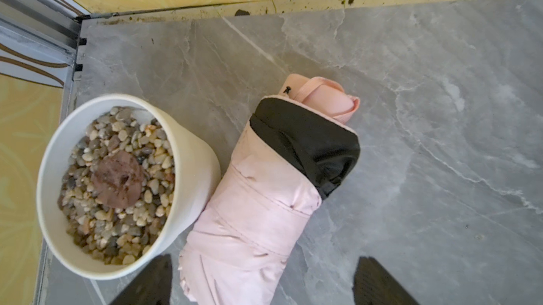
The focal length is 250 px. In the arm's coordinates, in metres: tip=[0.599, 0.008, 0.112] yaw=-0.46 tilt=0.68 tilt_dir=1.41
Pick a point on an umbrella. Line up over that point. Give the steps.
Umbrella: pixel (259, 206)
Going straight down, the gripper lands at: (281, 235)
Error right in the picture ≈ -0.012 m
Error up in the picture ≈ 0.015 m
Picture right, in the arm's axes = (cos(yaw), sin(yaw)) = (cos(-0.46), sin(-0.46)) = (0.896, -0.444)
Picture up, in the arm's axes = (-sin(yaw), cos(yaw)) = (0.444, 0.896)
Move = error right * picture right + error up * picture up = -0.012 * (0.896, -0.444) + 0.015 * (0.444, 0.896) = (-0.004, 0.019) m
New position = tip + move = (0.599, 0.008) + (-0.004, 0.019) = (0.595, 0.027) m
Distance to move = sqrt((-0.004)^2 + 0.019^2) = 0.019 m
Lined up to begin with (within 0.02 m)? 0.019 < 0.02, so yes
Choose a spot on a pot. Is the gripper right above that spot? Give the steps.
Pot: pixel (198, 159)
Going straight down, the gripper lands at: (281, 235)
Error right in the picture ≈ -0.049 m
Error up in the picture ≈ 0.042 m
Picture right, in the arm's axes = (cos(yaw), sin(yaw)) = (cos(-0.46), sin(-0.46)) = (0.896, -0.444)
Picture up, in the arm's axes = (-sin(yaw), cos(yaw)) = (0.444, 0.896)
Move = error right * picture right + error up * picture up = -0.049 * (0.896, -0.444) + 0.042 * (0.444, 0.896) = (-0.025, 0.059) m
New position = tip + move = (0.599, 0.008) + (-0.025, 0.059) = (0.574, 0.067) m
Distance to move = sqrt((-0.025)^2 + 0.059^2) = 0.064 m
Lined up (within 0.02 m)? 0.064 >= 0.02, so no
